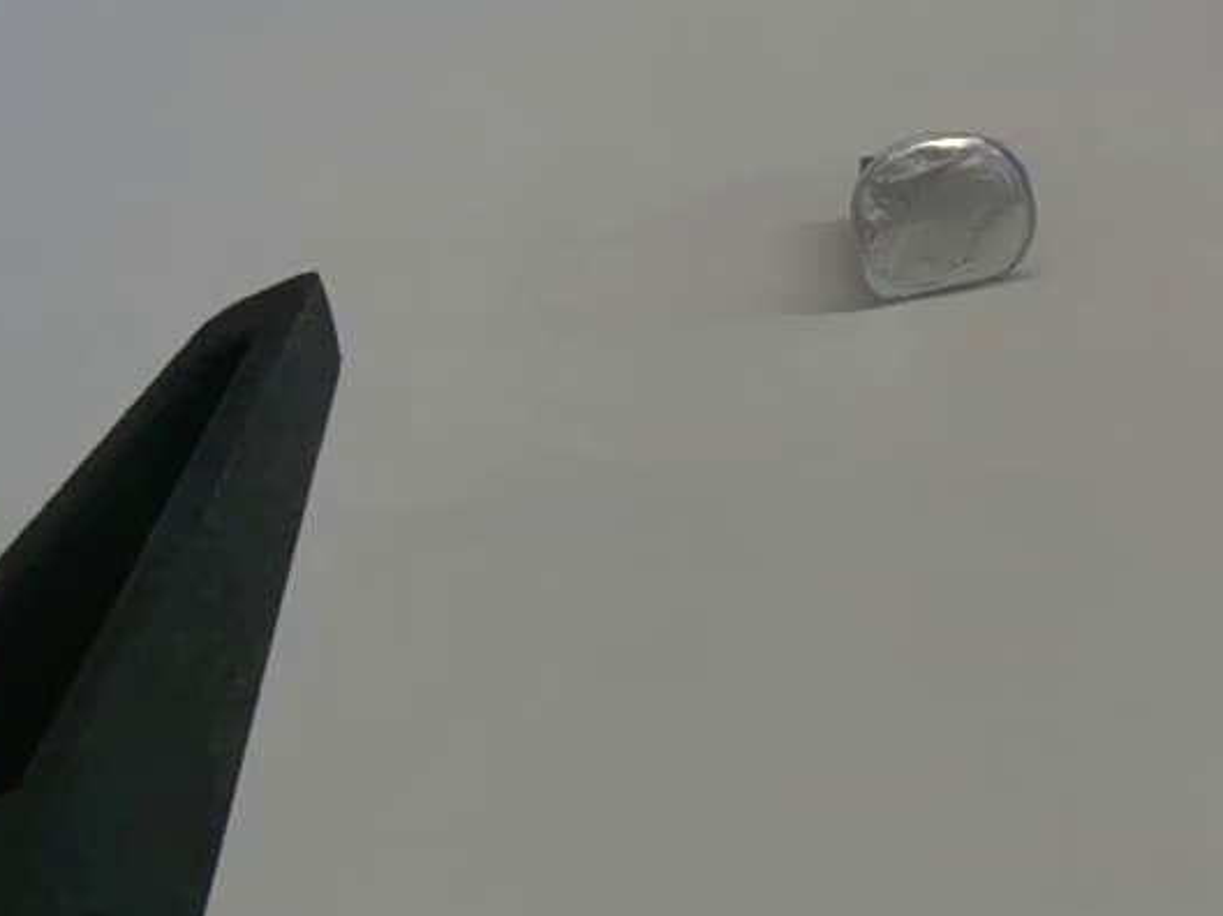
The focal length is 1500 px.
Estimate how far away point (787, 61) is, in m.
0.357
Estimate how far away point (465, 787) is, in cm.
21.1
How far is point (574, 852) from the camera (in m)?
0.202
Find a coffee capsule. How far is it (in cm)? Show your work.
Location: (942, 218)
Opposite edges: (854, 227), (1034, 197)
Size in the image = √((1034 - 854)² + (227 - 197)²) = 182 px
Real size ≈ 3.5 cm
Distance = focal length × real size / size in the image = 1500 × 3.5 / 182 = 28.8 cm
